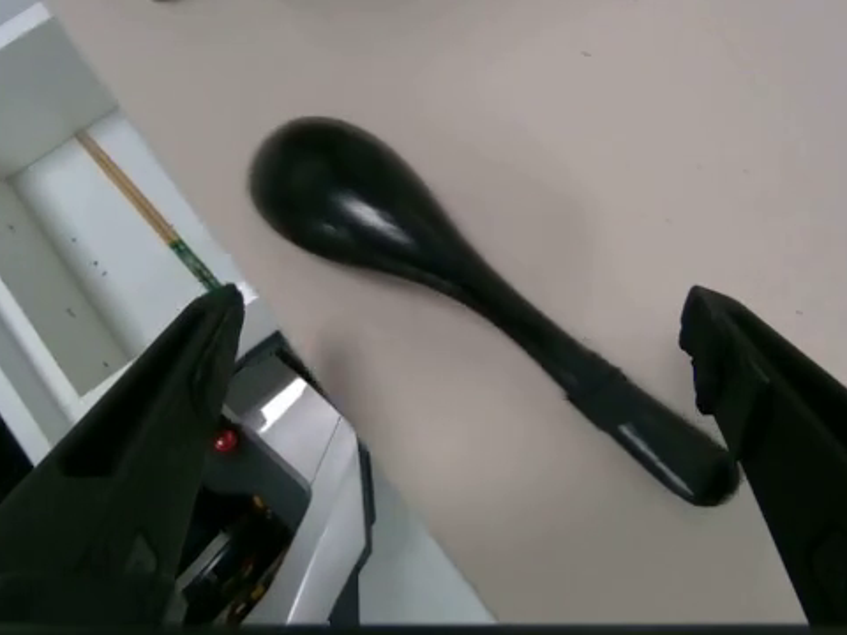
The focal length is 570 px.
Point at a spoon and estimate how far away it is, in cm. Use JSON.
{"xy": [482, 302], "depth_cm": 15.6}
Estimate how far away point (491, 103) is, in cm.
18.9
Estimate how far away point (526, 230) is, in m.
0.182
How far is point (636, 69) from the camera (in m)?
0.192
